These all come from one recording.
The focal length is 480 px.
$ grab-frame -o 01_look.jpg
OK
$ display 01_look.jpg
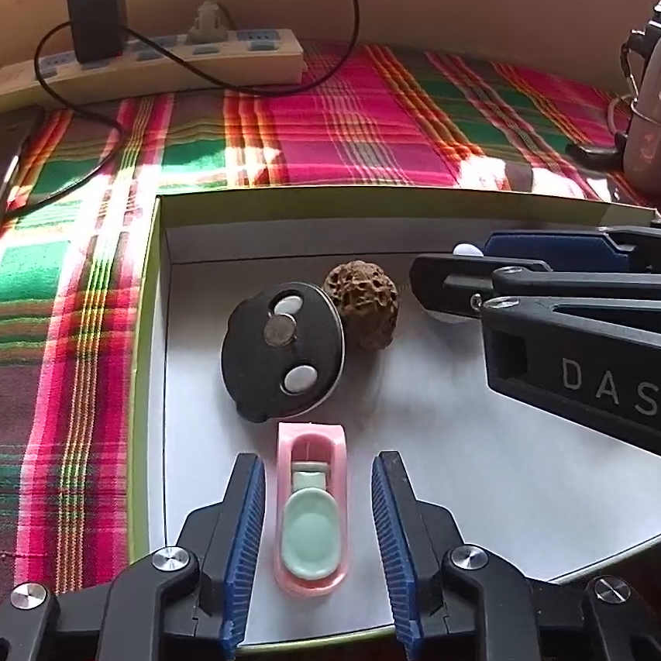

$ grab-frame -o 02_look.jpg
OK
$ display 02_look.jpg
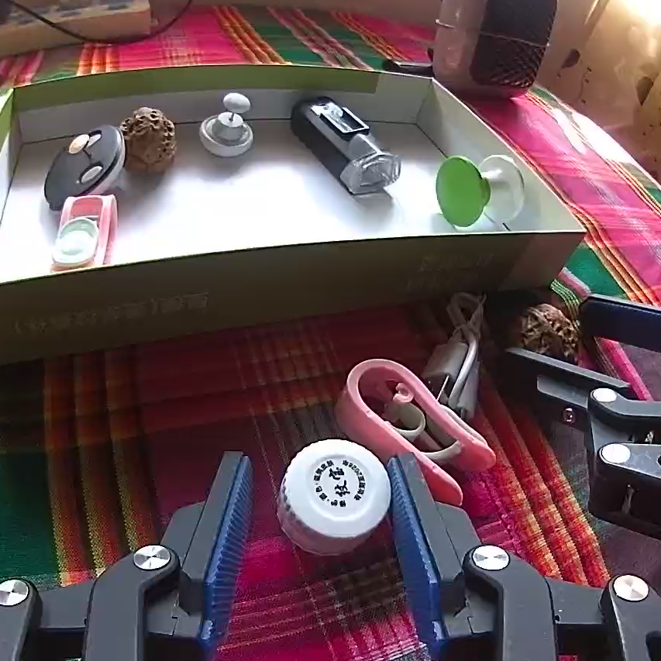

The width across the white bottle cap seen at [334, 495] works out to 2.5 cm.
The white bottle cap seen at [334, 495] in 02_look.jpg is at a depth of 10.7 cm.
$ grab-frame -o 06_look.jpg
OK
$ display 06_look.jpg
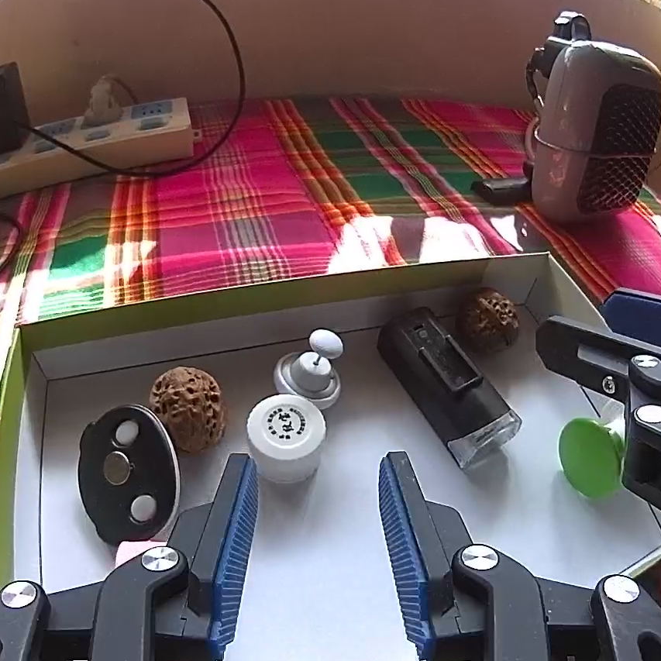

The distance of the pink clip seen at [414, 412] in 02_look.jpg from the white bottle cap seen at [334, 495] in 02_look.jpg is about 4.1 cm.
